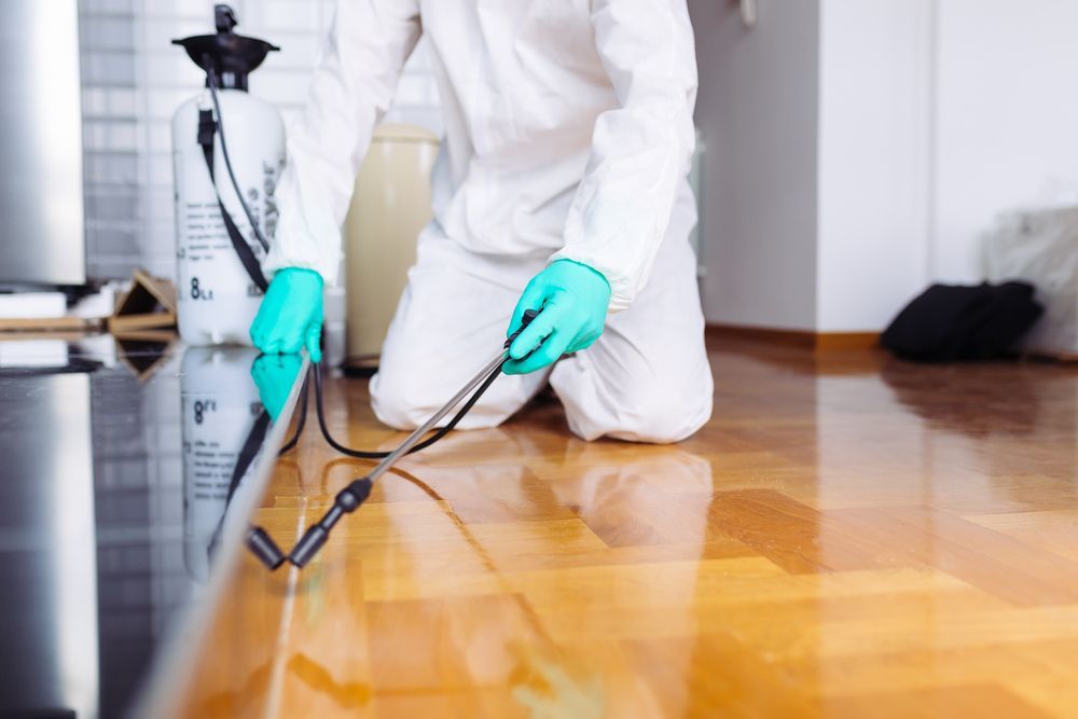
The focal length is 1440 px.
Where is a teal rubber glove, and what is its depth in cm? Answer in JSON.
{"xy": [558, 315], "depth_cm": 170.3}
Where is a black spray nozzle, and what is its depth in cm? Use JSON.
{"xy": [330, 520], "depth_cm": 134.2}
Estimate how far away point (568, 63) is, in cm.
218.5
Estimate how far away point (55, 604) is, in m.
1.014
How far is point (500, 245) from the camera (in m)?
2.331
